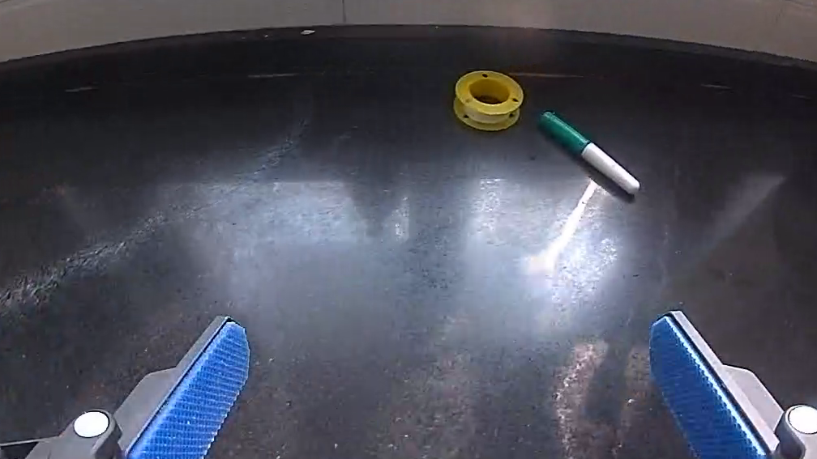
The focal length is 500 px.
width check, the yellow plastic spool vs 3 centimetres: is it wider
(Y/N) Y.
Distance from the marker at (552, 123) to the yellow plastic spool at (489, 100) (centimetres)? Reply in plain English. ~6.1 centimetres
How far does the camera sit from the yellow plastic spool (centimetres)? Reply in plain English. Close to 42.8 centimetres.
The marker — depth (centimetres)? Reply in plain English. That's 40.2 centimetres.
